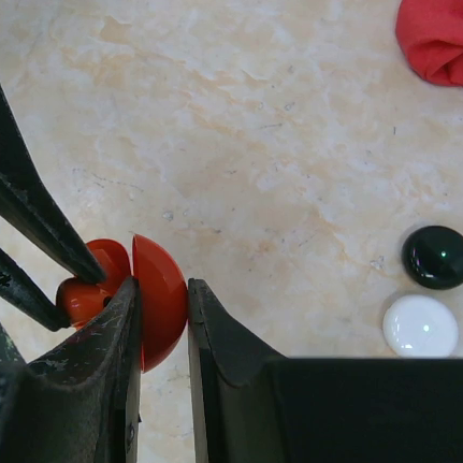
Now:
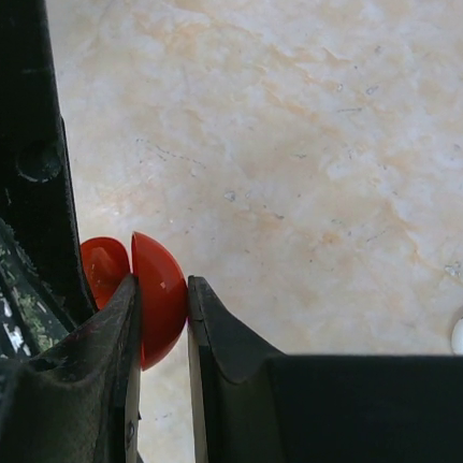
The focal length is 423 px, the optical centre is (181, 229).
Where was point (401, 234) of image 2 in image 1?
[329, 236]
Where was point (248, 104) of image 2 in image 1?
[178, 127]
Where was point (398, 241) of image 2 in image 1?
[326, 243]
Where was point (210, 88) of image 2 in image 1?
[140, 115]
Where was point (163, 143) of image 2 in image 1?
[100, 170]
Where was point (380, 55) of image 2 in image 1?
[294, 74]
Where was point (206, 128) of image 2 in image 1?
[140, 153]
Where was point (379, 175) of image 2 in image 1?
[304, 184]
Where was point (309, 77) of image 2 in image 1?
[232, 98]
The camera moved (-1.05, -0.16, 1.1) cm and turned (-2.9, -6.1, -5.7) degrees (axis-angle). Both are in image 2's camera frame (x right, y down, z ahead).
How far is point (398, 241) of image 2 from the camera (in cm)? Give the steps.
Same point in image 1: (326, 243)
Lens distortion: small
With the camera's turn undone = (326, 243) rotated by (2.9, 6.1, 5.7) degrees = (377, 239)
Shift in x = 377 − 398 = -21 px
Pixels from centre = 377 − 181 = 196 px
Depth = (focal length × move right − pixels from centre × move ahead) / shift = (423 × (-1.05) − 196 × 1.1) / (-21) = (-444.15 − 215.6) / (-21) = -659.75 / (-21) = 31.4 cm
